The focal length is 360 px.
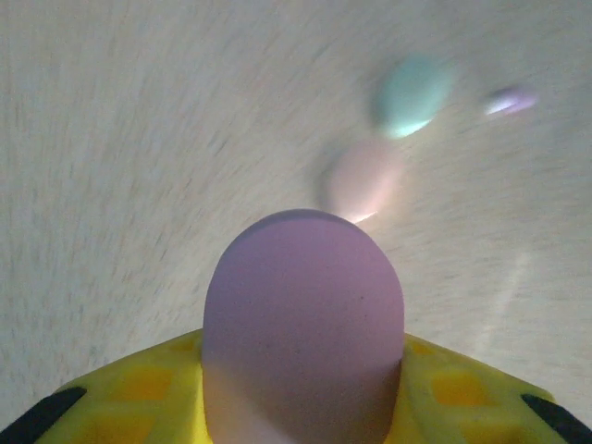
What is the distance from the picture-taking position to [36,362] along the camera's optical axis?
9.37 inches

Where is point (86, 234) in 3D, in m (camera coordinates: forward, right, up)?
(0.252, -0.148, -0.009)

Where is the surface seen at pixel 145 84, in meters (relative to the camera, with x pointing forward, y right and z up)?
(0.272, -0.114, 0.104)

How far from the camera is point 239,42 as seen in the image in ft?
0.920

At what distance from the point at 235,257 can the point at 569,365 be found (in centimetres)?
28.9

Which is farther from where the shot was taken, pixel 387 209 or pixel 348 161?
pixel 387 209

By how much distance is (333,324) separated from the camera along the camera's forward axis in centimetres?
7.1

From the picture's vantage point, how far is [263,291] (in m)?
0.071

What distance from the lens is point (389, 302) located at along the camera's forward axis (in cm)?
7.4

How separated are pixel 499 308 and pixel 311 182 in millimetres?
163

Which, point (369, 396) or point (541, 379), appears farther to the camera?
point (541, 379)

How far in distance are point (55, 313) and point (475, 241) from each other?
0.301 metres

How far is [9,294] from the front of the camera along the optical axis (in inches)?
9.61

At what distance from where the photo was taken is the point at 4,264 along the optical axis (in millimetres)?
247

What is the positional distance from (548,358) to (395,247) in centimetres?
13.3

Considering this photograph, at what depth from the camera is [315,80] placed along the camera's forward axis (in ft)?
0.912

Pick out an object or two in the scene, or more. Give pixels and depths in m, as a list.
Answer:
- pink case (363, 181): 0.241 m
- mint case (413, 92): 0.252 m
- purple charging case (303, 324): 0.071 m

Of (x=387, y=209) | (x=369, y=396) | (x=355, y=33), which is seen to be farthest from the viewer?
(x=355, y=33)
